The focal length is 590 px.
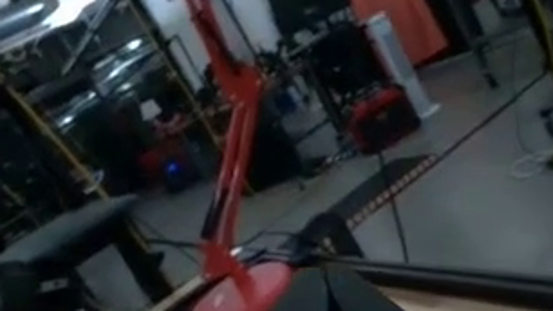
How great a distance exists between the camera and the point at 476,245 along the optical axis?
238.9 cm

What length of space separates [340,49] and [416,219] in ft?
6.87

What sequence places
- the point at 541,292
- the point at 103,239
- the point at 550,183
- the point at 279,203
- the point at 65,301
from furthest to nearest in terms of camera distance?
the point at 279,203 > the point at 550,183 > the point at 103,239 > the point at 65,301 > the point at 541,292

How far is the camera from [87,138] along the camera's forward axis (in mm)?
5070

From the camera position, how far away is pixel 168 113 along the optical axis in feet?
16.92

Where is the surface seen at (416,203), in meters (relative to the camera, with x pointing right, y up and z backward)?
(0.762, -0.265, -3.189)

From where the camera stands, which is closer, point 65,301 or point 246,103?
point 65,301

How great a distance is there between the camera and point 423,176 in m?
3.53

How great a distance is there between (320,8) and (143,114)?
1766 mm

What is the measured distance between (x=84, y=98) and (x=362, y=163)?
249.4 cm

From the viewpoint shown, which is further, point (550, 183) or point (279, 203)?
point (279, 203)

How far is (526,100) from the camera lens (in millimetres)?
3814

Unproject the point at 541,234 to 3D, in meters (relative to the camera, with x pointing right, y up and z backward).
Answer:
(1.002, -0.300, -2.205)

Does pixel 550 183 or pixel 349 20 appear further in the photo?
pixel 349 20

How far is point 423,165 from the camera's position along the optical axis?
11.958 ft

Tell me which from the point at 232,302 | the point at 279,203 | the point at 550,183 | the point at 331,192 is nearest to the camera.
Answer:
the point at 232,302

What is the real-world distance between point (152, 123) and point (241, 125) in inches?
178.55

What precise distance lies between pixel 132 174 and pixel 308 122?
1.59 meters

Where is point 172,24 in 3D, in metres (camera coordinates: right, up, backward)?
(-0.898, 1.121, -5.105)

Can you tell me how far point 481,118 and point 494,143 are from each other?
1.981ft

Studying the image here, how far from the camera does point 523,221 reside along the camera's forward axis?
2.37 metres

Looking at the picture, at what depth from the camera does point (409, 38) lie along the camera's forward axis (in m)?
4.82

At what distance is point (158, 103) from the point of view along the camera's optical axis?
5163 mm
